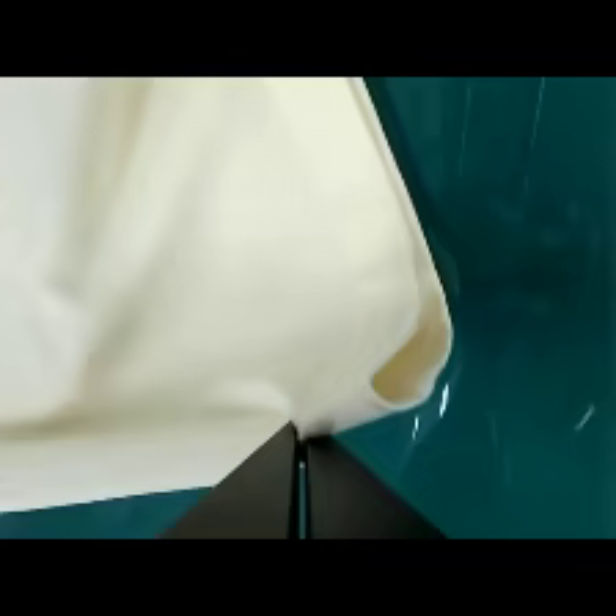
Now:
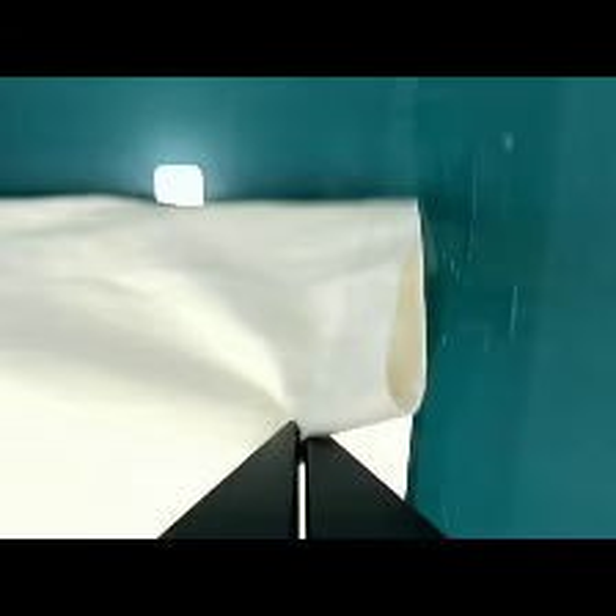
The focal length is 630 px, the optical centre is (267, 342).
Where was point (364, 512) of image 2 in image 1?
on the gripper
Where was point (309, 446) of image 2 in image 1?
on the gripper
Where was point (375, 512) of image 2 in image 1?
on the gripper
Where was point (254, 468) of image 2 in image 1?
on the gripper
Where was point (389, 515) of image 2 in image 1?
on the gripper
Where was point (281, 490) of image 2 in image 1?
on the gripper
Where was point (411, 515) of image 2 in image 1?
on the gripper
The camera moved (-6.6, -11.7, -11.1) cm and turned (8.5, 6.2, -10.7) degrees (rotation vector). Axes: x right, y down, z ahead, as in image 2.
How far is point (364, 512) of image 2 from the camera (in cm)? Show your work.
Same point in image 1: it moves with the camera, so can't triangulate
Depth ≈ 11.2 cm
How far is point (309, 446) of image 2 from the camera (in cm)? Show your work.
Same point in image 1: it moves with the camera, so can't triangulate
Depth ≈ 14.7 cm
